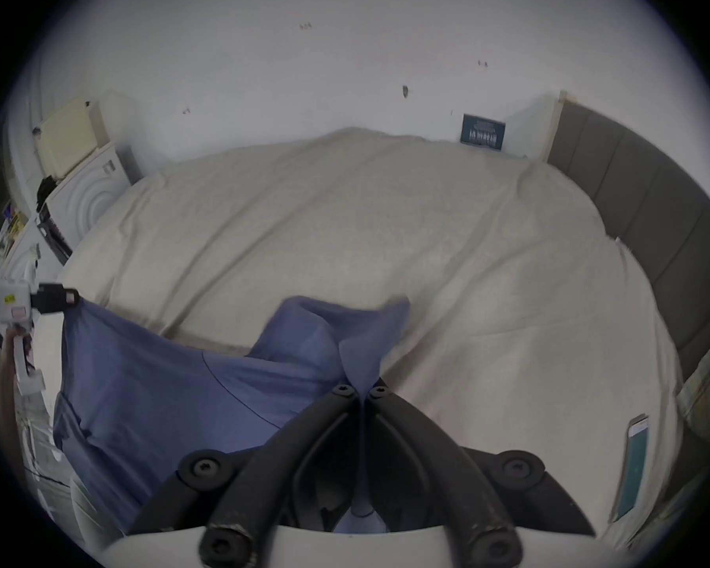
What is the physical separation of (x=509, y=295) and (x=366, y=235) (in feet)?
0.71

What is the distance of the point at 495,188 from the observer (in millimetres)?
399

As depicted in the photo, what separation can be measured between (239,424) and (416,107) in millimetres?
937

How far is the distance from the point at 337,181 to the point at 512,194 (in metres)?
0.39

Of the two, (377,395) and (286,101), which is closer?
(377,395)

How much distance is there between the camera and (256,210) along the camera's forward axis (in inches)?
15.28

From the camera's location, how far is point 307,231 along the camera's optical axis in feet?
1.11

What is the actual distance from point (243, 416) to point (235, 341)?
0.329ft

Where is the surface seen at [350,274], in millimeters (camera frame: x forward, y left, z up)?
(282, 6, 12)

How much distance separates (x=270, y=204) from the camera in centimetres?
39.9

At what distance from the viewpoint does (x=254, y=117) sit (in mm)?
692

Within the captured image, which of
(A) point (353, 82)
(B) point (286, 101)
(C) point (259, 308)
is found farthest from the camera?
(B) point (286, 101)

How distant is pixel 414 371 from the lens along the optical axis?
0.20m

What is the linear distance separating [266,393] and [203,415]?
0.08 metres

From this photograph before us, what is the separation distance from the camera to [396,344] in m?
0.22

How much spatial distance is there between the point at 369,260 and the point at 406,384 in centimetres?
16.2

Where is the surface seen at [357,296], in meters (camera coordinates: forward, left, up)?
(0.262, -0.003, -0.014)

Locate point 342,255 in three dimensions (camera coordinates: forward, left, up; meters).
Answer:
(0.303, 0.017, 0.039)

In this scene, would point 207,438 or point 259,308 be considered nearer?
point 207,438

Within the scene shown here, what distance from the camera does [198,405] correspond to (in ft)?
0.53

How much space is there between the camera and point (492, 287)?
24.9 cm

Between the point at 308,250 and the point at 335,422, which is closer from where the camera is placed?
the point at 335,422

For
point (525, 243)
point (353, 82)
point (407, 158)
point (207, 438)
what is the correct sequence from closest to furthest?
point (207, 438)
point (525, 243)
point (407, 158)
point (353, 82)
